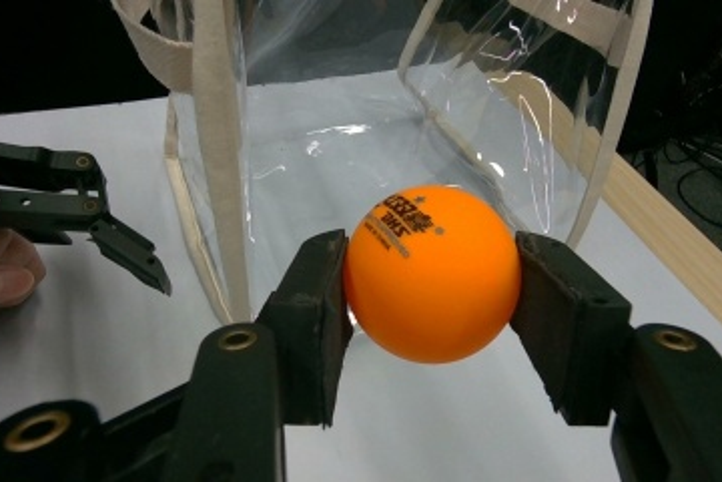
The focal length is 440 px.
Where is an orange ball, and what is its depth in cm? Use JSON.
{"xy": [432, 276], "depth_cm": 6.9}
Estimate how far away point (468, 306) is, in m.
0.071
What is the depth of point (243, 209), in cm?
15.1
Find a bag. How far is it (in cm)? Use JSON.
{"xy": [345, 101], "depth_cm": 42.9}
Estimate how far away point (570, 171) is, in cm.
31.5
